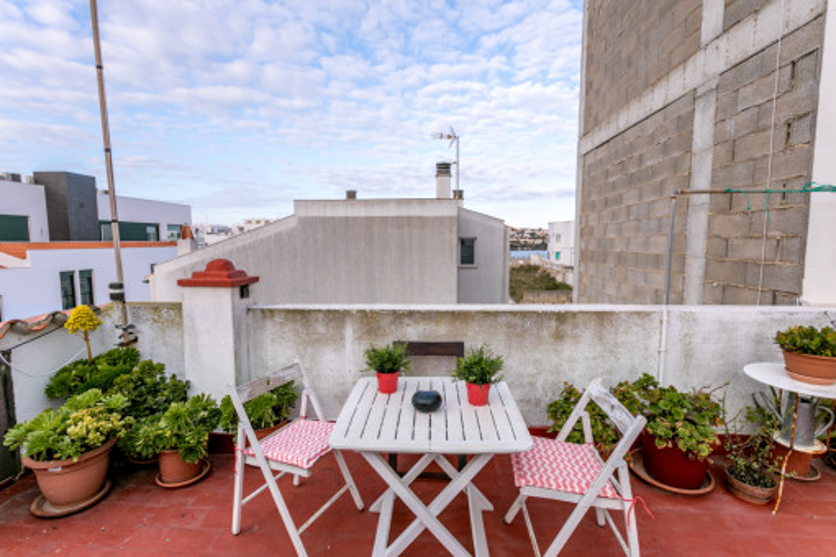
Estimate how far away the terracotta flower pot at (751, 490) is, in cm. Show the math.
Edges: (724, 479), (773, 498)
Actual size: about 36.1 cm
Apparent size = sqrt((773 - 724)^2 + (498 - 479)^2) = 53 px
Focal length: about 380 px
Distance from the camera = focal length * actual size / apparent size = 380 * 36.1 / 53 = 258.8 cm
